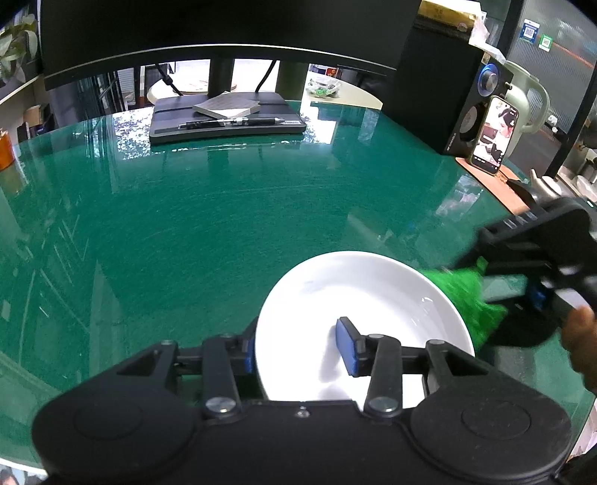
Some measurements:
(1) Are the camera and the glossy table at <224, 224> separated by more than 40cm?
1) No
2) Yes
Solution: 1
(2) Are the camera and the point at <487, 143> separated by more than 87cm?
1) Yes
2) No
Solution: 2
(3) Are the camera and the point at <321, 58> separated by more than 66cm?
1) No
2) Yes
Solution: 1
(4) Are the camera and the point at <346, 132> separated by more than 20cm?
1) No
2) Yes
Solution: 2
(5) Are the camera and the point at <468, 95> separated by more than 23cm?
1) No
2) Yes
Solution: 2
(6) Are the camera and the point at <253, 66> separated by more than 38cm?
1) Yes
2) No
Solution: 1
